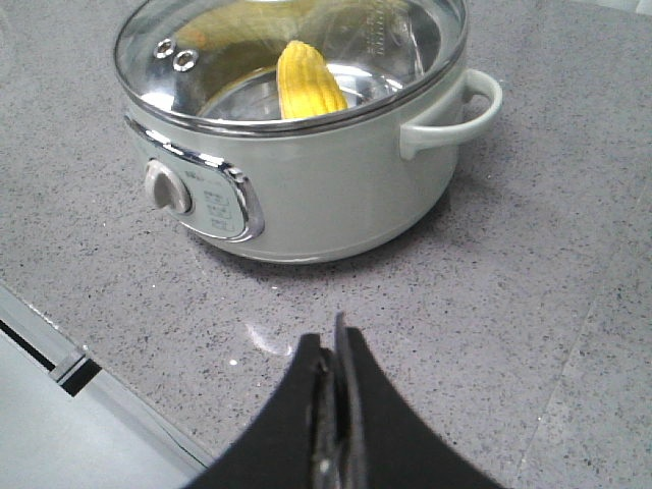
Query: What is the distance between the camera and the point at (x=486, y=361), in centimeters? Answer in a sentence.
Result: The camera sees the point at (x=486, y=361) at a depth of 32.0 centimeters.
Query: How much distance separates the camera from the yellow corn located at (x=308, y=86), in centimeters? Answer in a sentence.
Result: The yellow corn located at (x=308, y=86) is at a depth of 37.1 centimeters.
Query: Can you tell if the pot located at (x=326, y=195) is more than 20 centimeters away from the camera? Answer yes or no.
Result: Yes.
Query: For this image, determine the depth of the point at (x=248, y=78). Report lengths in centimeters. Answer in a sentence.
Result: Seen from the camera, the point at (x=248, y=78) lies at a depth of 45.8 centimeters.
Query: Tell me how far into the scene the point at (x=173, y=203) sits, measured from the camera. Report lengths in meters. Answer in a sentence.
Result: The camera is separated from the point at (x=173, y=203) by 0.326 meters.
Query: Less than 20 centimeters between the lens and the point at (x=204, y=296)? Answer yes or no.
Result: No.
